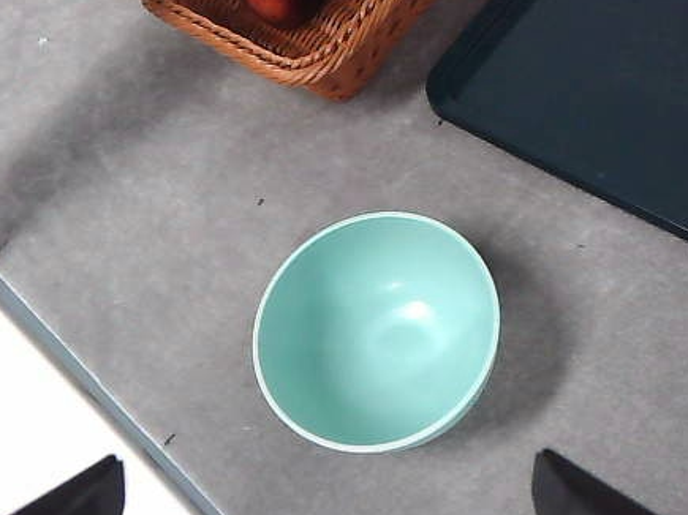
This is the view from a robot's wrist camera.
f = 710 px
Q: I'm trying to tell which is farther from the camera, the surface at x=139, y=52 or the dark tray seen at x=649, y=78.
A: The surface at x=139, y=52.
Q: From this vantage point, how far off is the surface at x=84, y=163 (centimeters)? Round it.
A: 53 centimeters.
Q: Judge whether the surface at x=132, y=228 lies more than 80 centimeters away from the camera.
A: No.
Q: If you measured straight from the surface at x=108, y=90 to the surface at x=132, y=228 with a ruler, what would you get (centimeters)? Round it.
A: 14 centimeters.
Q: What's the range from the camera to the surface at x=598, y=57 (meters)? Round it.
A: 0.42 meters.
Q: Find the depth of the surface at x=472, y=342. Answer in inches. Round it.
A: 14 inches.
